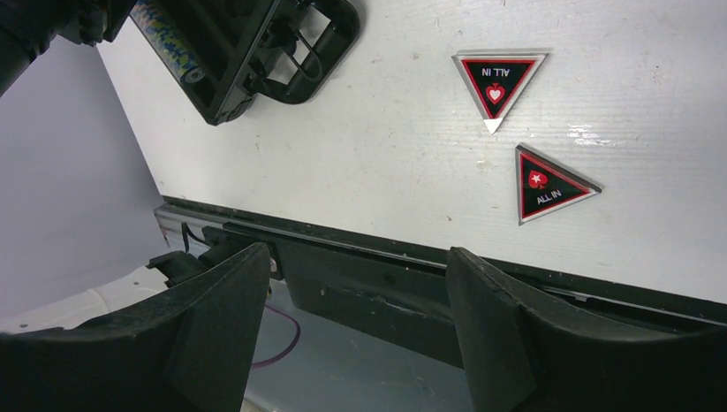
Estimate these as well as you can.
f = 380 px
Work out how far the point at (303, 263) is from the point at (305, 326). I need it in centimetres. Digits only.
15.0

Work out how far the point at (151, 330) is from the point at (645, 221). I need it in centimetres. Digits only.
32.4

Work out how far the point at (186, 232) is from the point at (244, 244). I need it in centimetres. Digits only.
20.8

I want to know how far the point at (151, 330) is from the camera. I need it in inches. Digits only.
2.6

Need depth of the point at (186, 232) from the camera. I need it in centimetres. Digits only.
76.5

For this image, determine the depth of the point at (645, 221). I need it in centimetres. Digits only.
27.9

